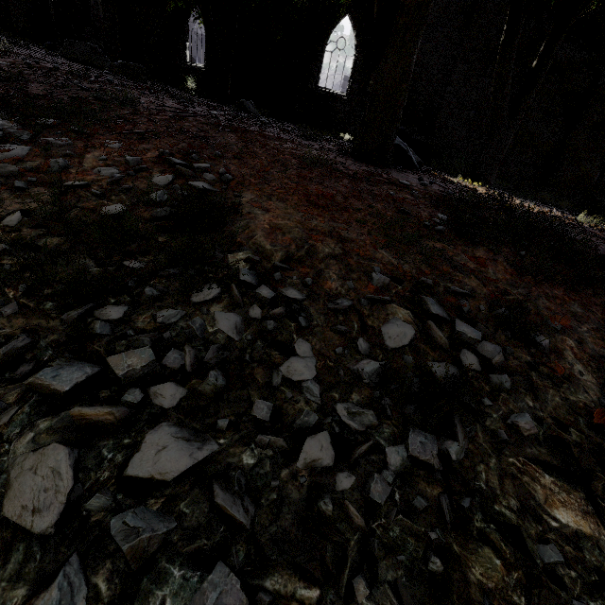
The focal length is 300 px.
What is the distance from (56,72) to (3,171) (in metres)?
3.87

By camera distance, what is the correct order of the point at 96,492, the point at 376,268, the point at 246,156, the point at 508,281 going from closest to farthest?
the point at 96,492, the point at 376,268, the point at 508,281, the point at 246,156

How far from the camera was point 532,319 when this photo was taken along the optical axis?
1.88 m

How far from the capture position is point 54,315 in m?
1.38

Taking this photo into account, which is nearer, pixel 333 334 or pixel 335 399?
pixel 335 399

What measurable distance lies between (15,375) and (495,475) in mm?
1908

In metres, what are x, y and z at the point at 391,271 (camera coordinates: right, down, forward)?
(0.61, -0.21, 2.07)

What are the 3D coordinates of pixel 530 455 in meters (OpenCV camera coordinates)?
(0.98, 0.66, 1.30)

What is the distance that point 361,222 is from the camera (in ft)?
8.03

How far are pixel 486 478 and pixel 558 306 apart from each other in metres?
1.57

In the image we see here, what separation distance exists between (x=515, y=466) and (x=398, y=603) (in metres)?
0.73

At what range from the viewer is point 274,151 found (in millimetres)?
3389

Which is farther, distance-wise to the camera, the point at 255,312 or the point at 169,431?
the point at 255,312

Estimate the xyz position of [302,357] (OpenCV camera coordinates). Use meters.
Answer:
(0.00, 0.26, 1.44)

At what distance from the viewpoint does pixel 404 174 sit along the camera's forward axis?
13.5 feet

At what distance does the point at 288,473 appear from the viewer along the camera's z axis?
1082mm

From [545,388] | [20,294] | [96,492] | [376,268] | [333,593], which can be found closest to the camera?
[333,593]

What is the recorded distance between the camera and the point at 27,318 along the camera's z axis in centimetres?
135

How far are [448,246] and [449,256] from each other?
0.52 feet

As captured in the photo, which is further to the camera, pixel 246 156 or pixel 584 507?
pixel 246 156

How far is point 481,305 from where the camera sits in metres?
1.96

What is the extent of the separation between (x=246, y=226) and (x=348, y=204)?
102cm

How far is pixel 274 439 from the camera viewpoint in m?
1.13
